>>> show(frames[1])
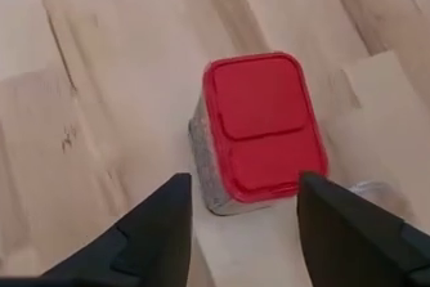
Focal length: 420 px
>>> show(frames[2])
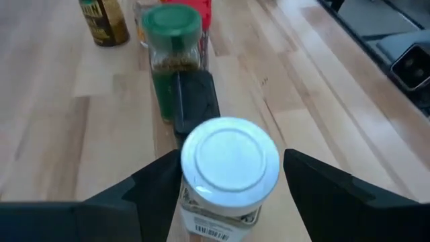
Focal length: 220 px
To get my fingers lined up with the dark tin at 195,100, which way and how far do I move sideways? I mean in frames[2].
2.5 cm to the left
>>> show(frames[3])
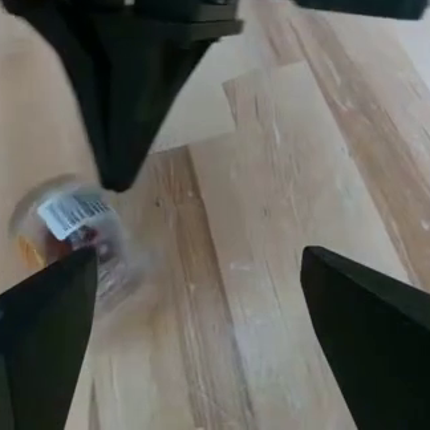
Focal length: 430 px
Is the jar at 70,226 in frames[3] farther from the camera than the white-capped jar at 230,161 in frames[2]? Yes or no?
yes
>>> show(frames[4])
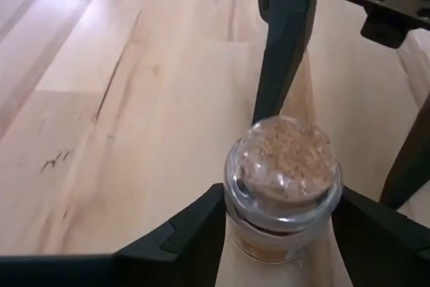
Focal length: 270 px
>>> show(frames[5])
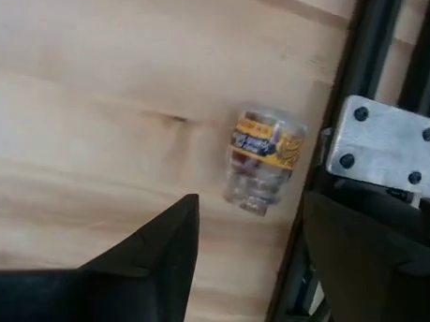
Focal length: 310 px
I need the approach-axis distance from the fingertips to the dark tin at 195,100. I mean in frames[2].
4.7 cm
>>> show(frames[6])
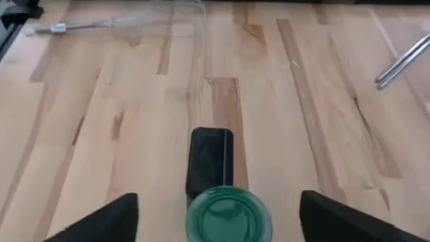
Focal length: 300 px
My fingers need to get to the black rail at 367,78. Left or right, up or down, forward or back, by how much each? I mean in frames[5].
8.0 cm to the right, 3.3 cm up, 10.0 cm forward
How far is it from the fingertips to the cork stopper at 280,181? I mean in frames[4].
3.2 cm
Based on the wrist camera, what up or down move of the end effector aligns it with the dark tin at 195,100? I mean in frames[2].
1.9 cm up
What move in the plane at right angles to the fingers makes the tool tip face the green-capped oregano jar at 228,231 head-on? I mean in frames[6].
0.7 cm to the right, 3.4 cm down
